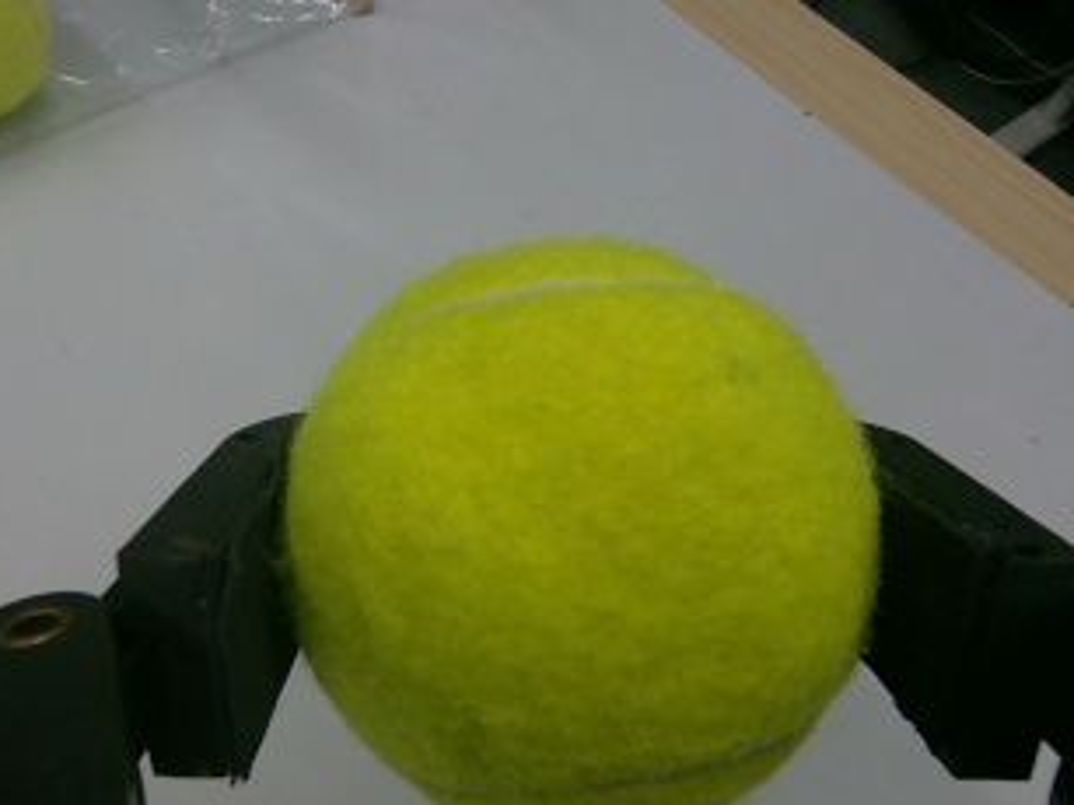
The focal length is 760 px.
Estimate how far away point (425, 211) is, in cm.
27.6
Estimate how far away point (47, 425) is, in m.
0.220
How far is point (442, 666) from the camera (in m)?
0.067
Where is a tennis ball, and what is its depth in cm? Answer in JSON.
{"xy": [578, 498], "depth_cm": 6.6}
